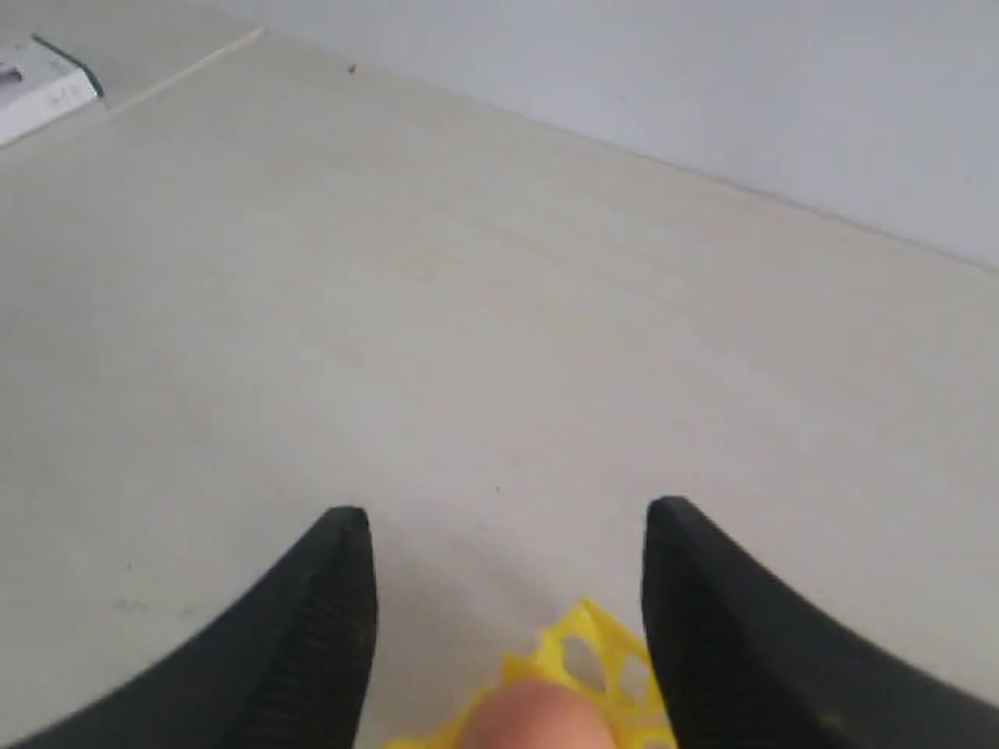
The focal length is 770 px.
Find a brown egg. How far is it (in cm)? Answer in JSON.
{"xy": [528, 713], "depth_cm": 19.3}
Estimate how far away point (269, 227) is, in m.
0.461
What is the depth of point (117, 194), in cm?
50.5
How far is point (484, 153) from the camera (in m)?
0.482
